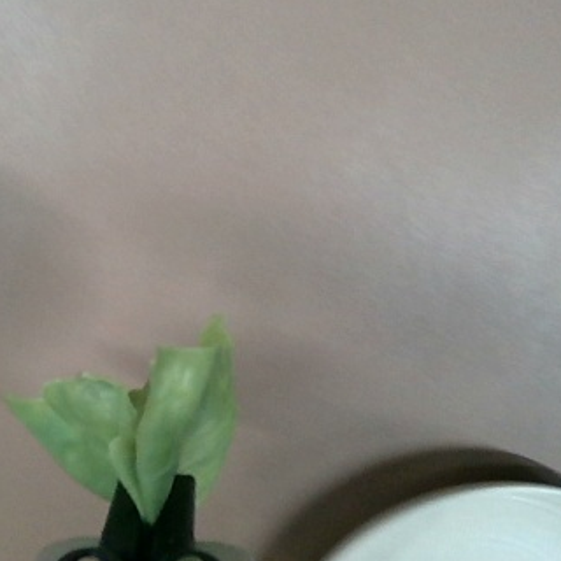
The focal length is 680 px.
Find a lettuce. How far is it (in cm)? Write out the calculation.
Pixel: (113, 435)
Edges: (62, 466), (234, 399)
Apparent span = √((234 - 62)² + (466 - 399)²) = 185 px
Actual span ≈ 4.5 cm
Distance = focal length × actual span / apparent span = 680 × 4.5 / 185 = 16.5 cm
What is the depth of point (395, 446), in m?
0.302
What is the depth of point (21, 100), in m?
0.258
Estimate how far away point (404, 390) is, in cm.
29.6
